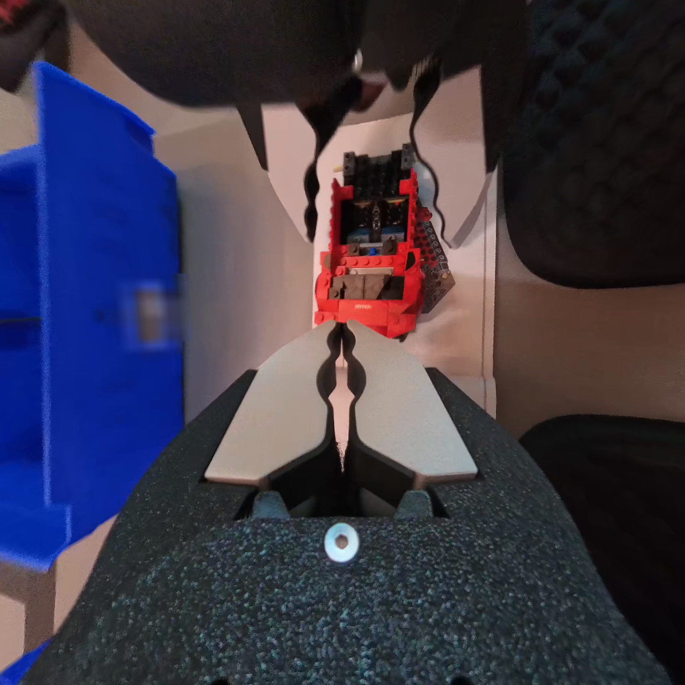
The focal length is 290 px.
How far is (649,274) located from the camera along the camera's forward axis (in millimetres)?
151

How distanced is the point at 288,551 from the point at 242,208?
0.842 ft

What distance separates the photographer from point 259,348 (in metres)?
0.24

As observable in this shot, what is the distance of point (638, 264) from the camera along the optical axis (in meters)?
0.15

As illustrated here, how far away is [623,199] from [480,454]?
0.17m

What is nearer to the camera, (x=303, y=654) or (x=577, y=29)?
(x=303, y=654)

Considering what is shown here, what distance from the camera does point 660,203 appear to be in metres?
0.15

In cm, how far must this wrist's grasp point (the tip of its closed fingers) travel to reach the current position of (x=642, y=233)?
16.3

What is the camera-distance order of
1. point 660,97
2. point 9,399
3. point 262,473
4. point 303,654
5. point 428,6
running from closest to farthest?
point 303,654, point 262,473, point 428,6, point 660,97, point 9,399

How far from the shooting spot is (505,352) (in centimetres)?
18.3

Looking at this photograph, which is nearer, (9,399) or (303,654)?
(303,654)

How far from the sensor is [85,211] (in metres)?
0.18

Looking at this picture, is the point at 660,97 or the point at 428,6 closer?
the point at 428,6

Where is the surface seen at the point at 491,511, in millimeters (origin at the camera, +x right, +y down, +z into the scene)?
(30, 34, 57)

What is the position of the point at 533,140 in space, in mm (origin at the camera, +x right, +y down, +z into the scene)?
(110, -116, 165)

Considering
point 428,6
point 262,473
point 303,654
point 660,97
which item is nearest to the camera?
point 303,654

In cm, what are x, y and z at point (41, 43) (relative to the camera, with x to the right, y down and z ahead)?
(-33.9, -33.7, 32.4)

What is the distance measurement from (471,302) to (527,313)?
0.111 ft

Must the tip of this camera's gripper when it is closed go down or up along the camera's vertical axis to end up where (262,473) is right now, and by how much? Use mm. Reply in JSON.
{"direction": "down", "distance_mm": 38}

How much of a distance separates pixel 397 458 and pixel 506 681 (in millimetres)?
36

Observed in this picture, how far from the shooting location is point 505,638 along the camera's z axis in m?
0.04

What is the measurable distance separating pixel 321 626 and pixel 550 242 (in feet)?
0.65

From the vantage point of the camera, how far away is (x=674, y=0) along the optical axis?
145mm

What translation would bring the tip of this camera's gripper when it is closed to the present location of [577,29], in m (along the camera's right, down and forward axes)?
(0.129, -0.163, 0.014)

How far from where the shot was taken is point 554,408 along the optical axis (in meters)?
0.17

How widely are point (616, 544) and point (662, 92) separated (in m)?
0.23

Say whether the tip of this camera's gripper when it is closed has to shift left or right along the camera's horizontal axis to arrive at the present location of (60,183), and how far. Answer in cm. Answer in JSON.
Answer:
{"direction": "left", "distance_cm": 16.1}
